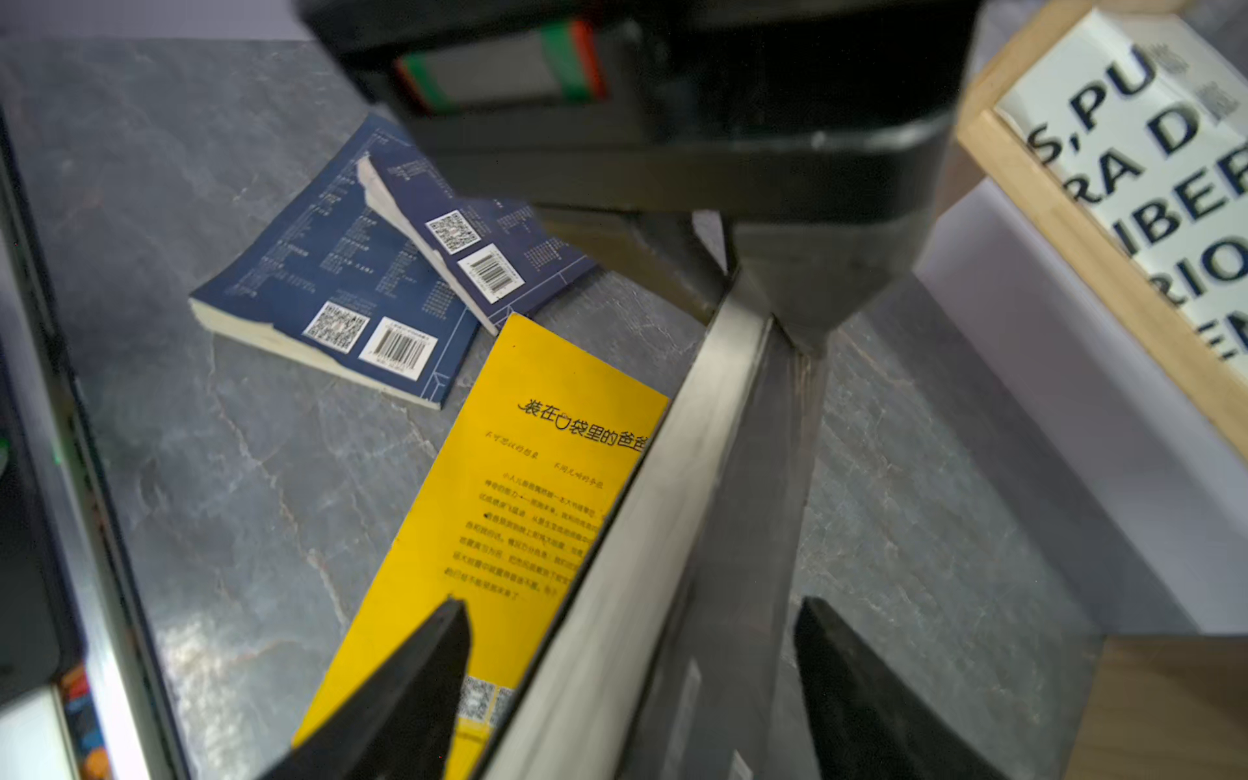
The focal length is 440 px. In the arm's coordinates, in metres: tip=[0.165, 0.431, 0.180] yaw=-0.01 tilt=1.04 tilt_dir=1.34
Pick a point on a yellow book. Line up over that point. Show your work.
Yellow book: at (514, 473)
Going straight down, the gripper lands at: (525, 640)
Offset right in the picture ≈ -0.015 m
Offset up in the picture ≈ 0.075 m
Picture right, in the arm's axes = (cos(yaw), sin(yaw)) = (cos(-0.01), sin(-0.01)) = (1.000, -0.010)
Picture up, in the arm's axes = (-sin(yaw), cos(yaw)) = (0.010, 1.000)
Move = offset right × picture right + offset up × picture up = -0.015 × (1.000, -0.010) + 0.075 × (0.010, 1.000) = (-0.014, 0.075) m
Goal = tip + move = (0.165, 0.431) + (-0.014, 0.075) = (0.151, 0.506) m
Distance to move = √((-0.014)² + 0.075²) = 0.076 m
Lined up before the move (within 0.02 m)? 0.076 ≥ 0.02, so no
